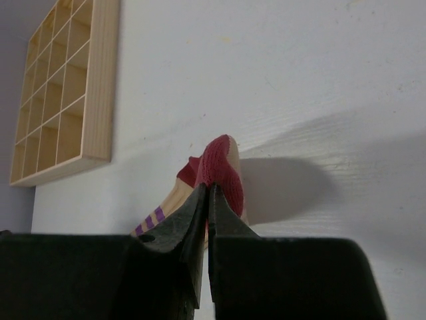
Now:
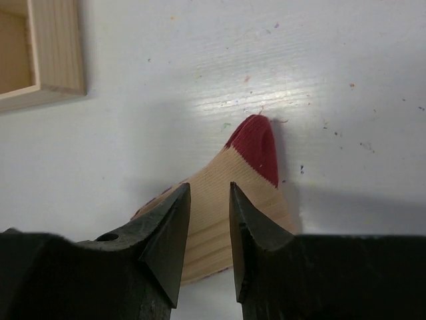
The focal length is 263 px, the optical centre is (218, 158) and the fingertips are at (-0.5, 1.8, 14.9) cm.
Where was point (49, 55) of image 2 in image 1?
[90, 137]
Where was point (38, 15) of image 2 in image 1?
[88, 113]
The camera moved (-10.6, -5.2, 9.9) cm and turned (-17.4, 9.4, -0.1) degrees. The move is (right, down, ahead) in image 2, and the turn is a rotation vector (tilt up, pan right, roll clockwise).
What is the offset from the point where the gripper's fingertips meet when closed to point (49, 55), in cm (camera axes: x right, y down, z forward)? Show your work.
Same point in image 1: (90, 137)
Lens distortion: small
Without the rotation = (90, 137) rotated by (17.4, -9.4, 0.1) degrees = (18, 44)
Disparity in x = 18 − 49 = -31 px
Pixels from centre = 18 − 218 = -200 px
Depth = (focal length × move right − pixels from centre × move ahead) / disparity = (263 × (-10.6) − (-200) × 9.9) / (-31) = (-2787.8 − (-1980)) / (-31) = -807.8 / (-31) = 26.1 cm
Right of the camera ≈ -17.0 cm
Down from the camera ≈ -10.4 cm
From the fingertips = (right, down, depth) − fingertips = (-17.0, -10.4, 26.1) − (-0.5, 1.8, 14.9) = (-16.5, -12.2, 11.2) cm
Between the fingers? no
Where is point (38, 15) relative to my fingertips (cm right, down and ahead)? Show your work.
Same point in image 1: (88, 113)
Lens distortion: small
Without the rotation = (88, 113) rotated by (17.4, -9.4, 0.1) degrees = (9, 12)
Disparity in x = 9 − 38 = -29 px
Pixels from centre = 9 − 218 = -209 px
Depth = (focal length × move right − pixels from centre × move ahead) / disparity = (263 × (-10.6) − (-209) × 9.9) / (-29) = (-2787.8 − (-2069.1)) / (-29) = -718.7 / (-29) = 24.8 cm
Right of the camera ≈ -17.3 cm
Down from the camera ≈ -13.7 cm
From the fingertips = (right, down, depth) − fingertips = (-17.3, -13.7, 24.8) − (-0.5, 1.8, 14.9) = (-16.8, -15.5, 9.9) cm
Between the fingers? no
